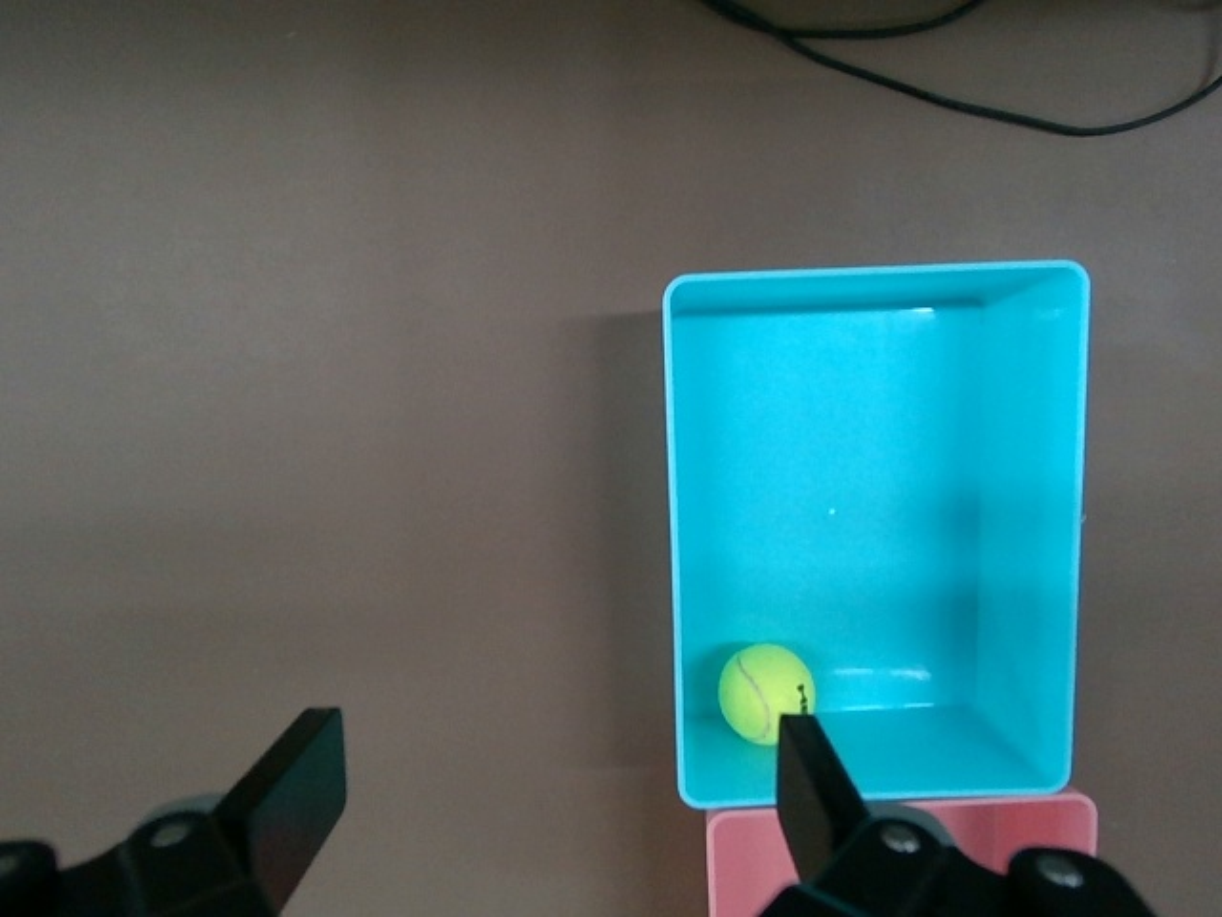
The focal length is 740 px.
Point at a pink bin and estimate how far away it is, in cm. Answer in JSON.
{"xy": [1032, 826], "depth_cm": 50.9}
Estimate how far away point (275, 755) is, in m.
0.128
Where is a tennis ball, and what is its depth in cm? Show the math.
Location: (764, 694)
Edge pixels: (728, 724), (798, 657)
Size in the image = sqrt((798 - 728)^2 + (724 - 657)^2) = 97 px
Real size ≈ 6.5 cm
Depth = focal length * real size / size in the image = 740 * 6.5 / 97 = 49.6 cm
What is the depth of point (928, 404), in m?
0.519
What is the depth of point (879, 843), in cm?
10.4
